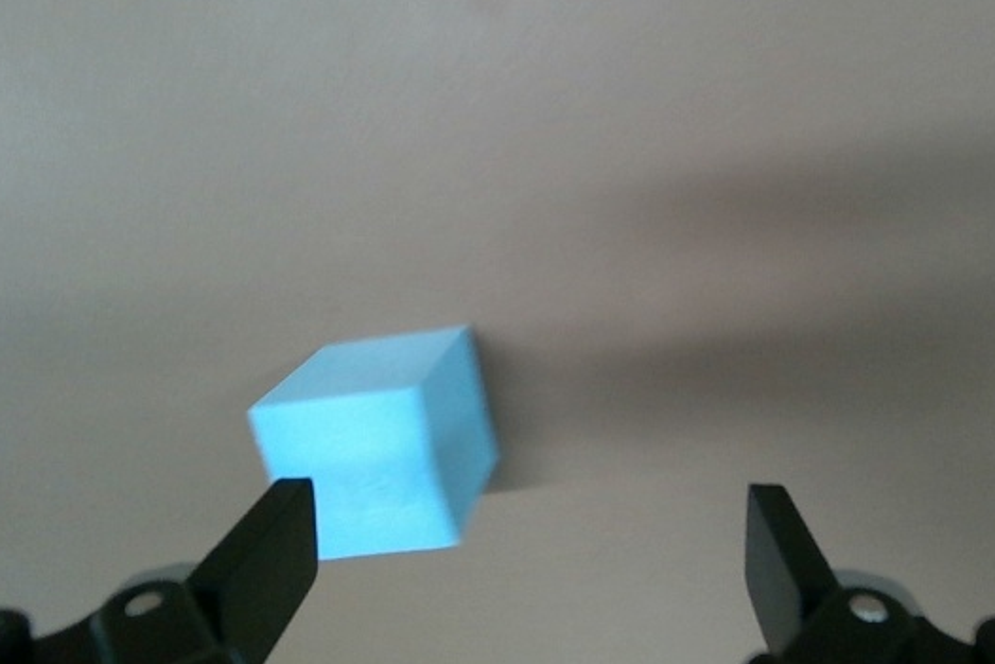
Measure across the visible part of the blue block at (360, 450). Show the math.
Physical size ≈ 8.8 cm
Endpoints: (266, 468), (493, 427)
Apparent size = √((493 - 266)² + (468 - 427)²) = 231 px
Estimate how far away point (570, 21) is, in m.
0.271
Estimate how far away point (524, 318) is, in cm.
29.8
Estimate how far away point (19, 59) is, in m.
0.296
